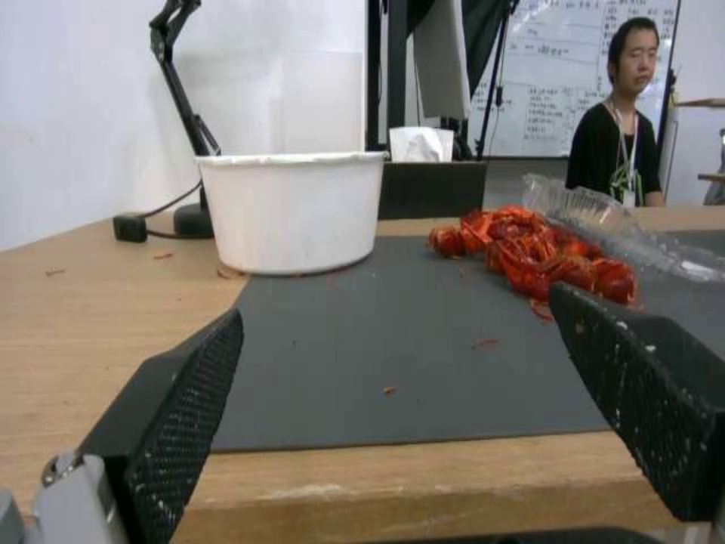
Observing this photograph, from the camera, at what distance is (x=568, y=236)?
39.7 cm

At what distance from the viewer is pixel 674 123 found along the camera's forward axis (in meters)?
2.586

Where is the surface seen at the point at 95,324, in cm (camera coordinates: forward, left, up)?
(29.4, 21.5, -3.0)

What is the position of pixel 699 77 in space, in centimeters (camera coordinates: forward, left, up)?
(257.4, -238.5, 105.0)

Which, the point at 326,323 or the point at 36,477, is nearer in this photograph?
the point at 36,477

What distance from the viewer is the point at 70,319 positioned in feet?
0.993

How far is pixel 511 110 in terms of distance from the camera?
8.110 feet

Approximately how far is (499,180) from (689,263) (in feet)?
8.054

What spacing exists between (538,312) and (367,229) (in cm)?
19.9

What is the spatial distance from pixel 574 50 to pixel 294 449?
9.608ft

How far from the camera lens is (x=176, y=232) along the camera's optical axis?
58.0 centimetres

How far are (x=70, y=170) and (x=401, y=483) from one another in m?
0.851

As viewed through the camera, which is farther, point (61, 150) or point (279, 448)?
point (61, 150)

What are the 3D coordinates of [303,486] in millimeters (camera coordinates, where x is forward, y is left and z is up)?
(155, 25, -67)

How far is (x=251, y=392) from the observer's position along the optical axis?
21.1 centimetres

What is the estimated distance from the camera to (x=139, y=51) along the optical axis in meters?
0.695

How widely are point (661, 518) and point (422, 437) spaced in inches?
4.16

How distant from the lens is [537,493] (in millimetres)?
155

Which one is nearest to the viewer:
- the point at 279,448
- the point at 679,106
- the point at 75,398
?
the point at 279,448

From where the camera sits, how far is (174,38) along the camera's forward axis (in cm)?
60.9

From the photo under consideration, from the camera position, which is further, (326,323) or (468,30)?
(468,30)

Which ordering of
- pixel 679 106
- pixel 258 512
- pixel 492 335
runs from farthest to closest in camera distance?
pixel 679 106 → pixel 492 335 → pixel 258 512

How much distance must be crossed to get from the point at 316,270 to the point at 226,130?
1.522ft
